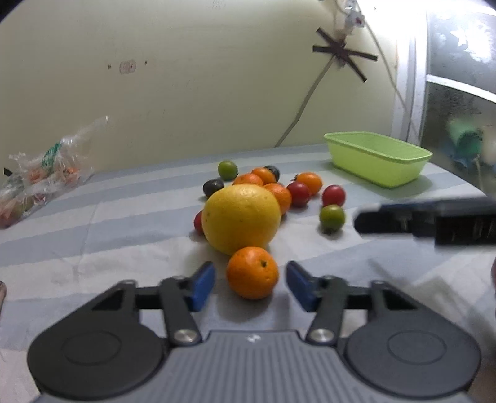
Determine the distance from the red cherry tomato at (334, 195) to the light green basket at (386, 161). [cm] about 11.7cm
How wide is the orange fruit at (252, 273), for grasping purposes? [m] about 0.036m
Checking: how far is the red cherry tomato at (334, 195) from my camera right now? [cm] about 25.1cm
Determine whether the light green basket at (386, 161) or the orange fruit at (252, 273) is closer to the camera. the orange fruit
